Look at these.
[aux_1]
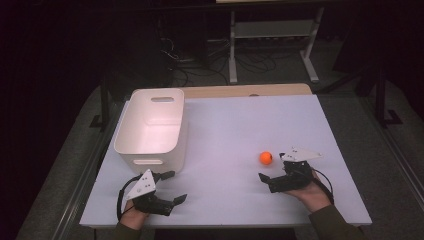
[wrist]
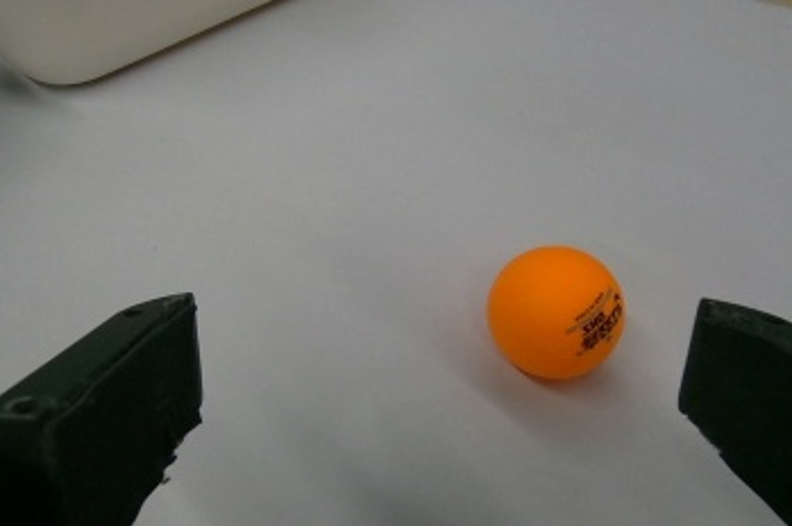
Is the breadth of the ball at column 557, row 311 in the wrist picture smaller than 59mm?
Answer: Yes
